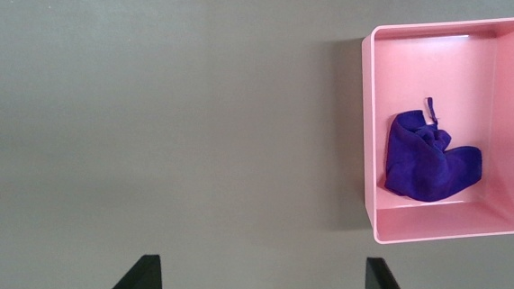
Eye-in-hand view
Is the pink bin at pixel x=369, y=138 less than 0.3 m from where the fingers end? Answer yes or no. no
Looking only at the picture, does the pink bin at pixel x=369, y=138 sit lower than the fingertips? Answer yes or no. no
